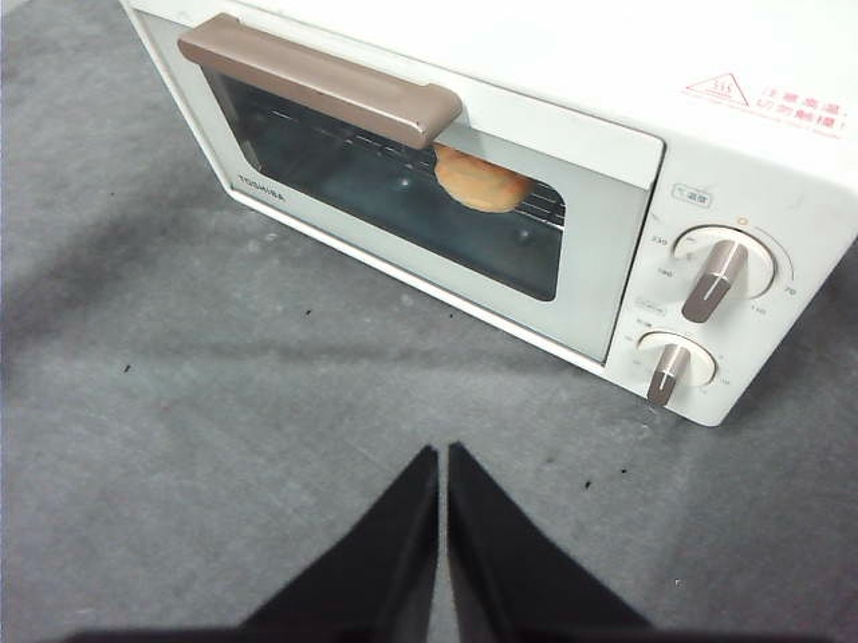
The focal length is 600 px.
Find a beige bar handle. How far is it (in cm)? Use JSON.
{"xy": [406, 113], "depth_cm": 23.0}
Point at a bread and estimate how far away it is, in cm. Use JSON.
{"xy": [484, 186], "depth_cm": 28.3}
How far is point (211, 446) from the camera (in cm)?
36.9
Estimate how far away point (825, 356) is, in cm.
36.6
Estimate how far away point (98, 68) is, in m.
0.588
